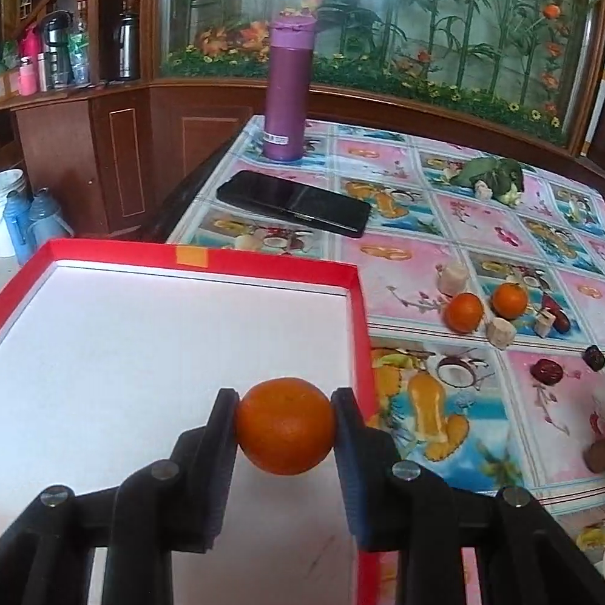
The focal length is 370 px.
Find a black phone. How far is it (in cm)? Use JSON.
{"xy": [295, 204], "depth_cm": 40.0}
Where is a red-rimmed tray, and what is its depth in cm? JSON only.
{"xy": [192, 255], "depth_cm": 27.7}
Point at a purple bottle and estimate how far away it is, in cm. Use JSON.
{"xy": [286, 91], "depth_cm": 46.7}
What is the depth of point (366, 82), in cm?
121.4
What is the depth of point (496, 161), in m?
0.517
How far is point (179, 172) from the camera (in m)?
1.469
